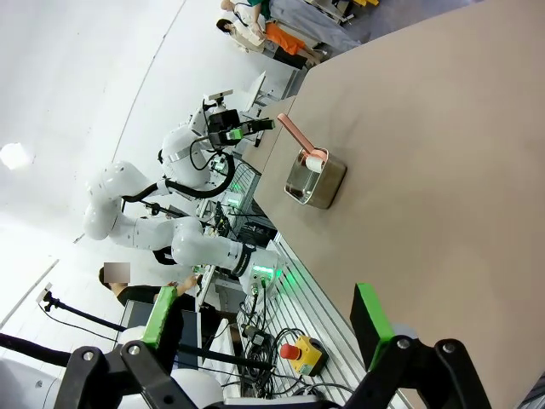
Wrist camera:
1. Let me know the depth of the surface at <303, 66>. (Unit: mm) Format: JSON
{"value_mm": 4243}
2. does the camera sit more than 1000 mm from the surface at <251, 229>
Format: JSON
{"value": true}
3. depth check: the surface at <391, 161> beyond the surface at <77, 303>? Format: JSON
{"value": false}
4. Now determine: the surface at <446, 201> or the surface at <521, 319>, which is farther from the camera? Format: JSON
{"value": "surface at <446, 201>"}
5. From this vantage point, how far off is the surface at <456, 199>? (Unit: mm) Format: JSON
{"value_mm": 344}
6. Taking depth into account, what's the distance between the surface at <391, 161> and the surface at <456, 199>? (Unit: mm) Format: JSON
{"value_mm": 174}
